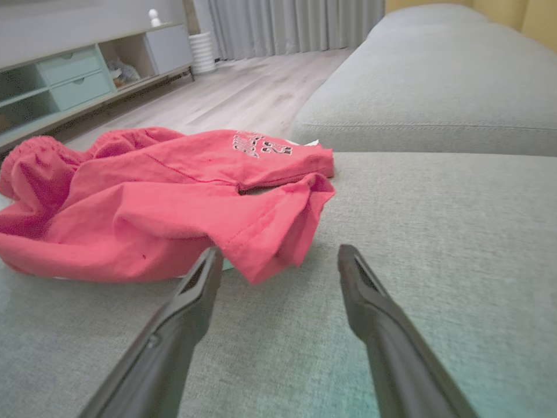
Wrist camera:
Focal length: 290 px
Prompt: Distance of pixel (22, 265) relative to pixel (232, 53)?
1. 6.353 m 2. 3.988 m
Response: 2

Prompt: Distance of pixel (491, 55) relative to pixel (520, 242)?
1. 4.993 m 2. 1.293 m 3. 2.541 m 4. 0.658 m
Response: 4

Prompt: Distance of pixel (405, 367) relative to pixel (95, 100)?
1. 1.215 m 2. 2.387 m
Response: 2

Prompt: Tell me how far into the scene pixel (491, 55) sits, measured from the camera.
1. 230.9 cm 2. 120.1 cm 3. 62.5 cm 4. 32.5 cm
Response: 3

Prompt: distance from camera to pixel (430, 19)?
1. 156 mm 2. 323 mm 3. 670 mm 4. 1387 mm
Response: 4

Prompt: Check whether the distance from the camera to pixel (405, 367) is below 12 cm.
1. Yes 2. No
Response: 1

